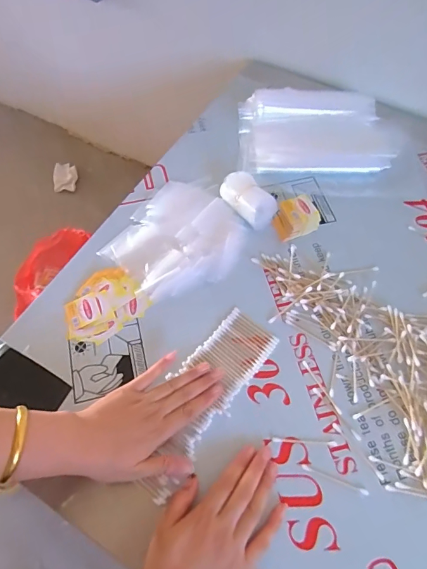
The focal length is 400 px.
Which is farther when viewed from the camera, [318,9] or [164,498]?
[318,9]

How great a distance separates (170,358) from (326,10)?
126.1 centimetres

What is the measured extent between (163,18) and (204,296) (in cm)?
92.8

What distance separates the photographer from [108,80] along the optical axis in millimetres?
1311

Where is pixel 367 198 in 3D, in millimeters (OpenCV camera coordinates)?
(243, -135, 635)

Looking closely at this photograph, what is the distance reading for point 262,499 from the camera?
16.19 inches

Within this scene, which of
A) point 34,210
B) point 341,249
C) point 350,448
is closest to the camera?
point 350,448

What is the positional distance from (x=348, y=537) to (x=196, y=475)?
0.165 metres

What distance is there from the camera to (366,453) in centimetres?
44.6

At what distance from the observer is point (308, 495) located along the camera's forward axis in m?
0.427

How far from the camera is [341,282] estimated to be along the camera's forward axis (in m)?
0.542

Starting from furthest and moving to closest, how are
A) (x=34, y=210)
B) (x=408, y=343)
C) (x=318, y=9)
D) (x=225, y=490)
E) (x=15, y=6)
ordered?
(x=34, y=210)
(x=318, y=9)
(x=15, y=6)
(x=408, y=343)
(x=225, y=490)

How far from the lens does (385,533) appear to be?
1.345 feet

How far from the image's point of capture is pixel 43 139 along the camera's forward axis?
1.413m

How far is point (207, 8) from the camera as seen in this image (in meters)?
1.115

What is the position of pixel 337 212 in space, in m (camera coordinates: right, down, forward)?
(0.191, -0.110, 0.619)

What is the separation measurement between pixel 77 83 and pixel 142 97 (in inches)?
8.75

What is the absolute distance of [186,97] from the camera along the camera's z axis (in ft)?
4.392

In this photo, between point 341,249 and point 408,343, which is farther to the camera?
point 341,249

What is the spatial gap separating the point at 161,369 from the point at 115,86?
3.882ft

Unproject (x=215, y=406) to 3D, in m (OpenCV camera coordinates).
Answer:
(0.002, 0.141, 0.467)

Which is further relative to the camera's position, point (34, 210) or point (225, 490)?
point (34, 210)

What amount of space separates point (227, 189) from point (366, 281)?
0.786ft
